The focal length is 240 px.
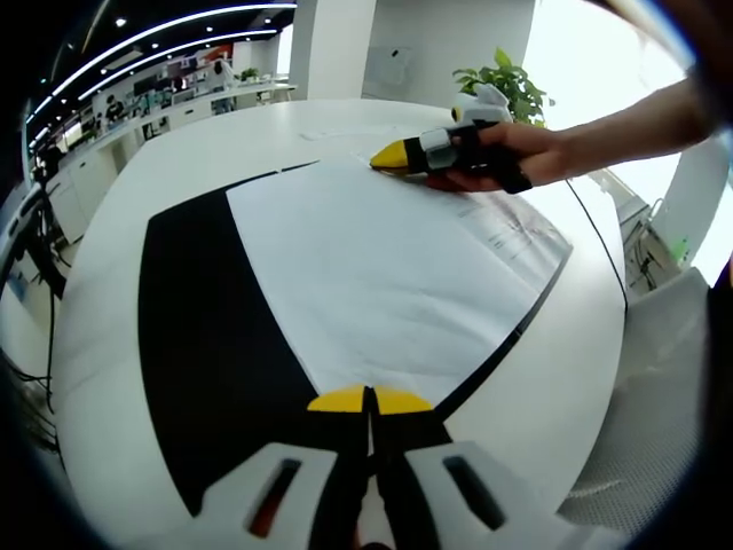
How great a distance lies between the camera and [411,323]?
151 millimetres

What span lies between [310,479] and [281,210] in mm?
222

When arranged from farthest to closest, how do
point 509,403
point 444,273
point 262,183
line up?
point 262,183
point 444,273
point 509,403

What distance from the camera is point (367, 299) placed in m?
0.161

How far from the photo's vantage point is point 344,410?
0.084m

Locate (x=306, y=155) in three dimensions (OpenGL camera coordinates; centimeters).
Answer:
(-9.7, 18.4, -32.9)

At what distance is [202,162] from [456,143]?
0.393 m

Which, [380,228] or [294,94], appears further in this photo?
[294,94]

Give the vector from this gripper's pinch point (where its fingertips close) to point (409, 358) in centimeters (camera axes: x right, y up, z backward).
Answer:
(2.0, 1.0, -2.0)

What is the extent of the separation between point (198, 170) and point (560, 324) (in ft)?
1.671

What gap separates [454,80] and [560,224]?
104.78 inches

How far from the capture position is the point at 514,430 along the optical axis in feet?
0.357

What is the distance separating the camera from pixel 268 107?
0.664 metres

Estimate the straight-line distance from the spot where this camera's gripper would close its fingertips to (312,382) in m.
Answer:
0.035

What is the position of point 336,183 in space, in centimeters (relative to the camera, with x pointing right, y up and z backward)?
(-3.8, 10.4, -25.9)

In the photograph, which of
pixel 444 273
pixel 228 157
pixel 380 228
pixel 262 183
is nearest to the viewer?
pixel 444 273

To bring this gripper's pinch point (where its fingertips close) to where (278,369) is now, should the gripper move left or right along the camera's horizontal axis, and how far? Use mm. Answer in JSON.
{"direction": "left", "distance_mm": 55}

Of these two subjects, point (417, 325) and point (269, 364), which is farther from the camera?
point (417, 325)

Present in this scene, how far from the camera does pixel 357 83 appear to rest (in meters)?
2.240

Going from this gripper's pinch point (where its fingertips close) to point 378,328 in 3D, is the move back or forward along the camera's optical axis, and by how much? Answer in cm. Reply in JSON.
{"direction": "forward", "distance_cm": 3.1}

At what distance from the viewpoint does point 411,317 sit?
0.505 ft

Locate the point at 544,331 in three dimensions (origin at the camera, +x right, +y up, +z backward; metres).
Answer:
(0.150, -0.048, -0.163)

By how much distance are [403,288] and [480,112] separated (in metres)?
0.228

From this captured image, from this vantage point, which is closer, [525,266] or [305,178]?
[525,266]

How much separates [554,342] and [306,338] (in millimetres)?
199

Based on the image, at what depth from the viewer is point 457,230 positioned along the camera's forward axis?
22.1 cm

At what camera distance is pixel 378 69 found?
2449 mm
